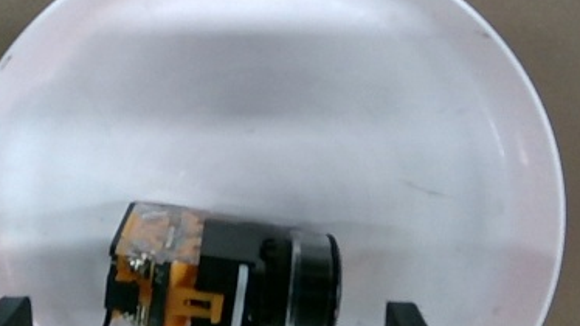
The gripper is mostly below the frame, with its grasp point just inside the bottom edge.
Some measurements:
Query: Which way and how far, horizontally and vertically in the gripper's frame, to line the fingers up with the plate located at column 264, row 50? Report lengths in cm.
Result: 1.4 to the right / 7.1 up
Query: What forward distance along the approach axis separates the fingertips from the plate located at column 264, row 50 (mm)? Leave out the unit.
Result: 30
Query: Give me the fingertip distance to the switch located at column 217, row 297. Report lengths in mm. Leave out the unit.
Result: 5
